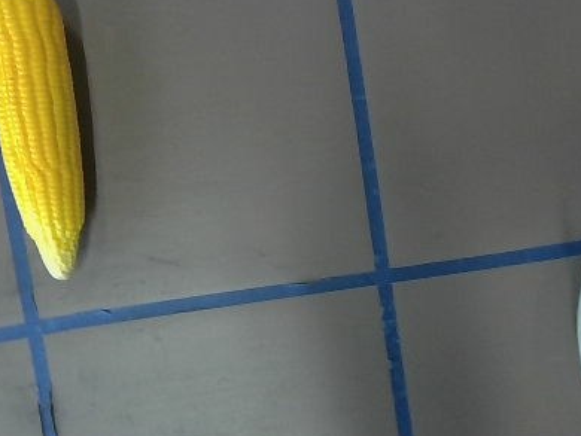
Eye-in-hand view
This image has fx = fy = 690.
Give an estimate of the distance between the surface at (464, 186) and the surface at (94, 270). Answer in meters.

0.255 meters

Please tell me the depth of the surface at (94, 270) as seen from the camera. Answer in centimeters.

46.5 centimeters

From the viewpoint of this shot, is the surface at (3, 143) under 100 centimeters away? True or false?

true

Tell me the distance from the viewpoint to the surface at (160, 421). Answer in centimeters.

46.9 centimeters

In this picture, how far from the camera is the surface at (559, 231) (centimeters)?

46.6 centimeters

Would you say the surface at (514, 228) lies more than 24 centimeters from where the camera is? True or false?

true

